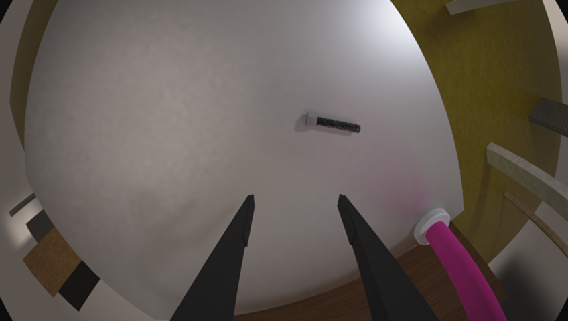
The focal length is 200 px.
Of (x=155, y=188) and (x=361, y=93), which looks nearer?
(x=361, y=93)

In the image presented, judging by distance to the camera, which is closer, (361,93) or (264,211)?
(361,93)

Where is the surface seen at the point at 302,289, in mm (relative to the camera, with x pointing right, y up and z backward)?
(45, -319, -409)

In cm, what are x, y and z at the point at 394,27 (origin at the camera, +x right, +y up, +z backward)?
(15.5, 18.7, -19.8)

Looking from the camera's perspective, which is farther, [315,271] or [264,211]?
[315,271]

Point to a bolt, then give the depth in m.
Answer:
[330, 123], 0.244 m

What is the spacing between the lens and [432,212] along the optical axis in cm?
30.7

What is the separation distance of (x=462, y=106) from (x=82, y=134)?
2.007 meters

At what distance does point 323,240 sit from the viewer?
1.109ft

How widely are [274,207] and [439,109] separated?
317 mm

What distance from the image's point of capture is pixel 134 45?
21.1 cm

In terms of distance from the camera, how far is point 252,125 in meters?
0.261

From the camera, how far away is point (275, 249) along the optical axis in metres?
0.350

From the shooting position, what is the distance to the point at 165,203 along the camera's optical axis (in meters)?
0.321

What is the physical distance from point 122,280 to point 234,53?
0.920 m

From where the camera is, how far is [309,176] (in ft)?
0.946

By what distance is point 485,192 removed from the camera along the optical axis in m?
1.313

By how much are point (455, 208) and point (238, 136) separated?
472 millimetres
